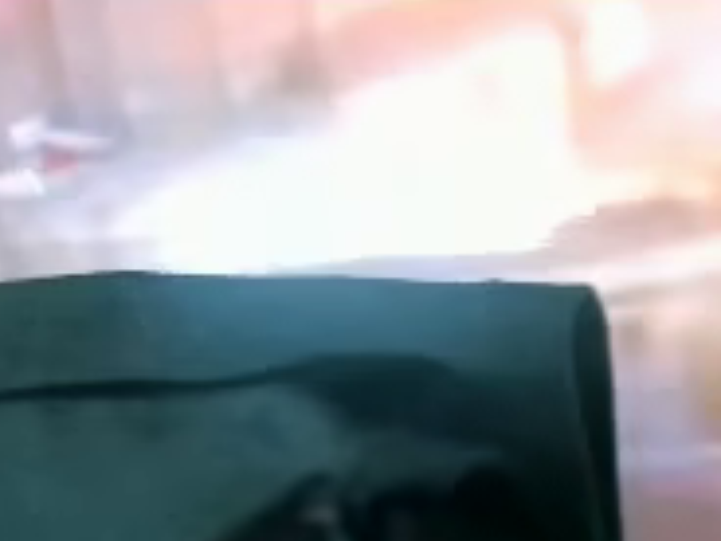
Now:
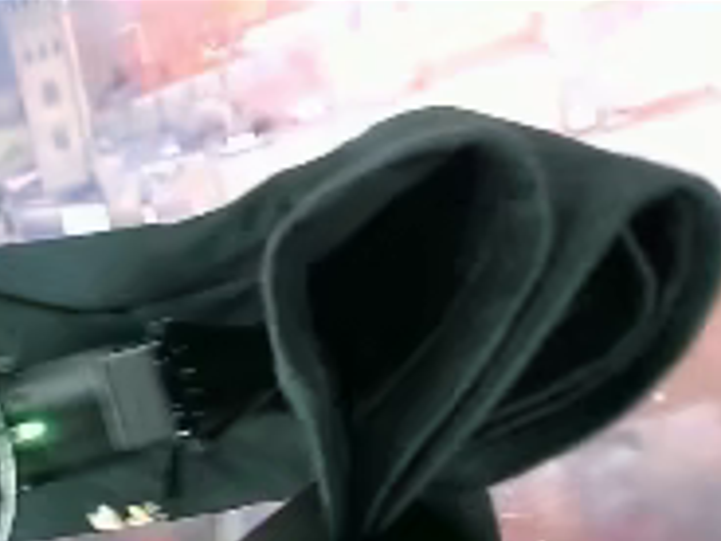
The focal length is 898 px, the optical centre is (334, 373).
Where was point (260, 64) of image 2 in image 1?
out of view
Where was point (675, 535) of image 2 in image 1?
out of view
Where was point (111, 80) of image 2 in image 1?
out of view
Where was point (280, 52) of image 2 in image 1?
out of view
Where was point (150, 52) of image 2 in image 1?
out of view
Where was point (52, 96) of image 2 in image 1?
out of view
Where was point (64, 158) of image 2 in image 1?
out of view
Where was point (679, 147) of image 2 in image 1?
out of view
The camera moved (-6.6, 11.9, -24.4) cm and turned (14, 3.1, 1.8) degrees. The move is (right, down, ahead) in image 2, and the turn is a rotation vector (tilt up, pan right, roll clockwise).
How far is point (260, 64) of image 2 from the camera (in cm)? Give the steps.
In image 1: out of view, so can't triangulate
Depth by eye: about 47.8 cm
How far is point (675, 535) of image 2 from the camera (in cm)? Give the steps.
In image 1: out of view, so can't triangulate
Depth by eye: about 42.8 cm
